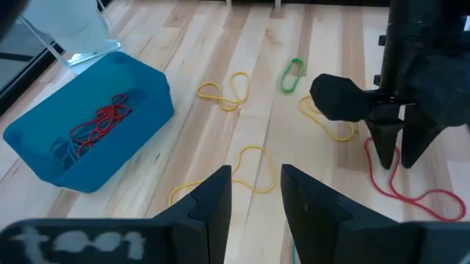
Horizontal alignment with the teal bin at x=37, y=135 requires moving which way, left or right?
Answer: My answer: left.
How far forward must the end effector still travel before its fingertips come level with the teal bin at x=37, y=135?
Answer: Roughly 20.6 centimetres ahead of the tips.
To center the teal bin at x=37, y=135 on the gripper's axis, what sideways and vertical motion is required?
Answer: Go 28.6 centimetres to the left and 5.6 centimetres down.
